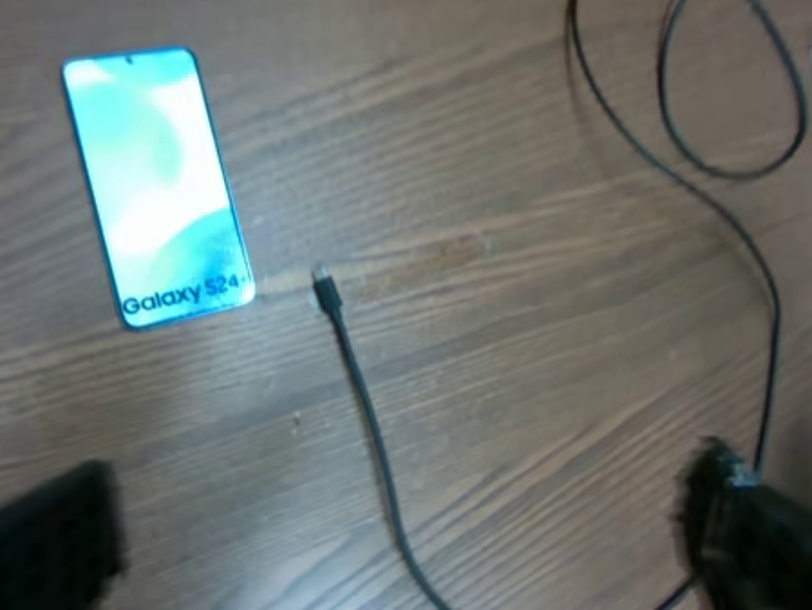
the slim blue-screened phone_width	0.074 m.
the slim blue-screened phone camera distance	0.333 m.
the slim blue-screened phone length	0.155 m.
